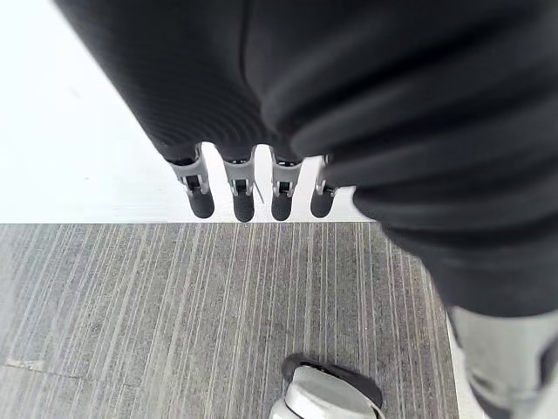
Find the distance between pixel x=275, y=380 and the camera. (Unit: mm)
478
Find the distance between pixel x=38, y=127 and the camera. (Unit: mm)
460
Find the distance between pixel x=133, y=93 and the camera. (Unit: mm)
71
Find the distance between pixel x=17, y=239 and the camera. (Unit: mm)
684
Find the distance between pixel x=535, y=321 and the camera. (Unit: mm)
89
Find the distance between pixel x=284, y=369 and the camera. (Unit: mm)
472
